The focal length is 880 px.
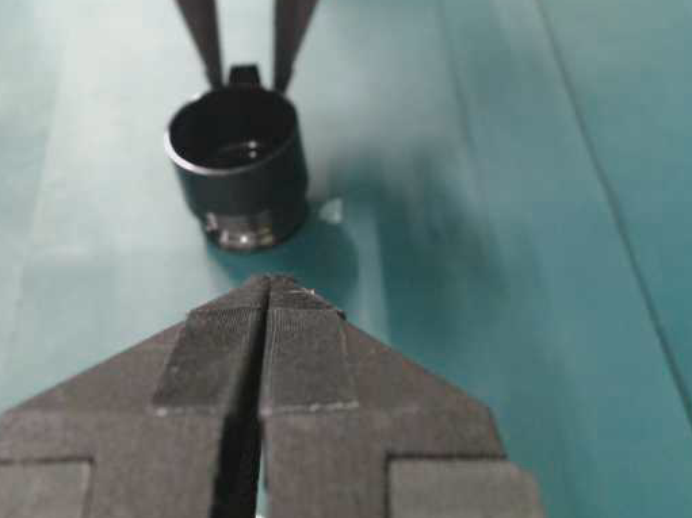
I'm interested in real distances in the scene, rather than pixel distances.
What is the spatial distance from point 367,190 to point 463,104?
8.8cm

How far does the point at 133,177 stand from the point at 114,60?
0.115 metres

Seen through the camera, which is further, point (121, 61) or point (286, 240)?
point (121, 61)

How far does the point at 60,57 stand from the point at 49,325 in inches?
8.89

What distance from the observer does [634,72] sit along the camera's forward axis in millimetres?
543

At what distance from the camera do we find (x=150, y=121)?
0.549 metres

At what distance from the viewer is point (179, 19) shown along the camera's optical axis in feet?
2.007

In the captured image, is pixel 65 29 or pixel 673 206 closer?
pixel 673 206

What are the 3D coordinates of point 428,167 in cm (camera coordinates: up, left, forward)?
(5.3, -4.7, 50.7)

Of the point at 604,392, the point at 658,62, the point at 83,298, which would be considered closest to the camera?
the point at 604,392

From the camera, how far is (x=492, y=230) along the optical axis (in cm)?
47.4

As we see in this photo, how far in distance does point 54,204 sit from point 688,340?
1.152ft

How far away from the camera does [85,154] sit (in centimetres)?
53.5

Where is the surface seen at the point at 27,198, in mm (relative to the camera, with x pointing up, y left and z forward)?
(36, 188, 515)

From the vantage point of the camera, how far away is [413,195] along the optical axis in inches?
19.46

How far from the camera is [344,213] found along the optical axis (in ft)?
1.608

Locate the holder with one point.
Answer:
[239, 164]

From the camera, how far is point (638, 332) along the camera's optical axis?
0.429 m
